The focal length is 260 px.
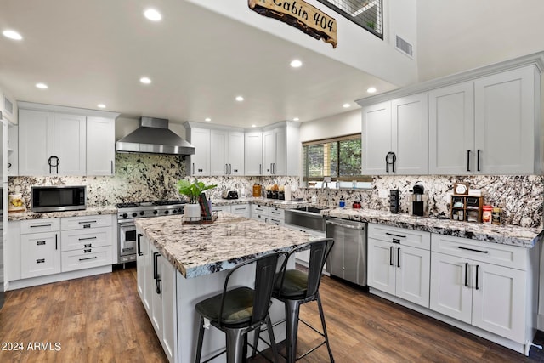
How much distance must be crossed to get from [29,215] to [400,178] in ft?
16.3

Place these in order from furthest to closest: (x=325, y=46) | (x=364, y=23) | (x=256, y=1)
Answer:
(x=364, y=23) > (x=325, y=46) > (x=256, y=1)

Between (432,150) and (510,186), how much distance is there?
0.78m

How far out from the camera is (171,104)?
3893mm

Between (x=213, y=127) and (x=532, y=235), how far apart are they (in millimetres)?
4910

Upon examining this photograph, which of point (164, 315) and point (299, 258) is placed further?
point (299, 258)

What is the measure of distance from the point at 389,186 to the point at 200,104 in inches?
118

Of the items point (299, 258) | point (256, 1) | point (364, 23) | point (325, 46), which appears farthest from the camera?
point (299, 258)

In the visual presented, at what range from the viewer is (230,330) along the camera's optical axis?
57.1 inches

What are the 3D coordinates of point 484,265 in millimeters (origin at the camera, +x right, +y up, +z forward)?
(1848, -730, 2281)

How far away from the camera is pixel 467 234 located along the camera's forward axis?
236 cm

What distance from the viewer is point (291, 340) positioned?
173cm

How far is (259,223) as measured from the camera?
106 inches

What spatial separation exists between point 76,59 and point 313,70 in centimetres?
218

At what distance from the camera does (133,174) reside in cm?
487

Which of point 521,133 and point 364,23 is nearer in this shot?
point 521,133

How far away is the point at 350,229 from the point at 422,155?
48.1 inches

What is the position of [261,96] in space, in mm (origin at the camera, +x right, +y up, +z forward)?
(-143, 1143, 3533)

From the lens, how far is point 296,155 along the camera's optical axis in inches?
204

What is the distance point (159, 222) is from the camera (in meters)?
2.72

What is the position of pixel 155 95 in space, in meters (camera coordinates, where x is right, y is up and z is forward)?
(-1.53, 1.13, 3.45)

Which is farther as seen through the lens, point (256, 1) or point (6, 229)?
point (6, 229)

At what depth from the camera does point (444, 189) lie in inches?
123
